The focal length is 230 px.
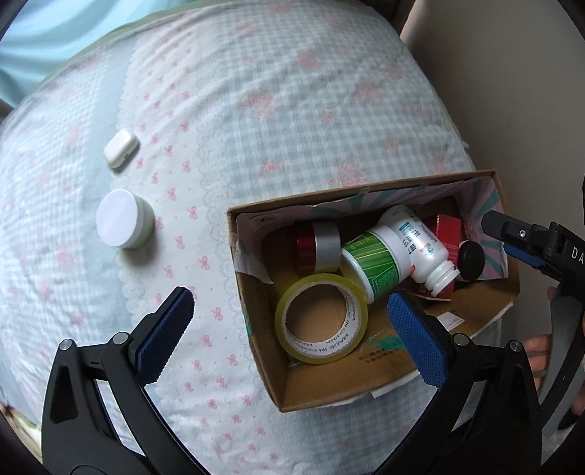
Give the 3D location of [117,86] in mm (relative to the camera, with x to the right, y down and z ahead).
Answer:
(-316, -266, 253)

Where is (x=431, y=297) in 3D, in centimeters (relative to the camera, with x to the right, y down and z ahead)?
(16.3, 7.2, 22.8)

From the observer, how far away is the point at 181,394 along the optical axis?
22.5 centimetres

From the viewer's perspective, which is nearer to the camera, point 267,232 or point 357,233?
point 267,232

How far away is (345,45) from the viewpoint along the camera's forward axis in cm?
30.3

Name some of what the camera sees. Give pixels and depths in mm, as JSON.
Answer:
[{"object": "black-lidded jar", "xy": [472, 258], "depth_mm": 231}, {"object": "white calcium bottle", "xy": [419, 246], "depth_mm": 206}, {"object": "small white case", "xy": [120, 149], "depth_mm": 234}, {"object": "yellow tape roll", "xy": [321, 317], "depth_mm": 252}, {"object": "green-labelled bottle", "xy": [374, 265], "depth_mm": 199}, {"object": "cardboard box", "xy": [329, 392], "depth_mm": 162}]

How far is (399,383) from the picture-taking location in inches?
6.49

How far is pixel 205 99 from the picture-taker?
26.7cm

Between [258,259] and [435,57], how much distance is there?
2.363ft

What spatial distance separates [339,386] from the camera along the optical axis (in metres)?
0.168

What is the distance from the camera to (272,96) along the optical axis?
0.907 feet

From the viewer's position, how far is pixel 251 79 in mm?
276

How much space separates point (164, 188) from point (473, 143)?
0.678 metres

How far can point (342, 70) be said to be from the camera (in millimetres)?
294

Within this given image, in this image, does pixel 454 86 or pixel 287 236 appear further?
pixel 454 86

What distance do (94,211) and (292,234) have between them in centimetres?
28.5

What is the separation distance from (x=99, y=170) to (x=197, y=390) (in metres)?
0.339
